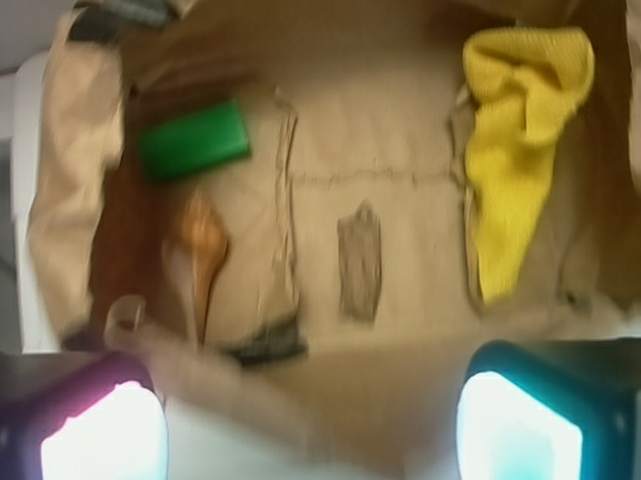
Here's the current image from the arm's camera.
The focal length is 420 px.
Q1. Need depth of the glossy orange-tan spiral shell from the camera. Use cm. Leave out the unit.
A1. 22.3

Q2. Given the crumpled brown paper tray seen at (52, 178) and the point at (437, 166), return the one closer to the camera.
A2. crumpled brown paper tray seen at (52, 178)

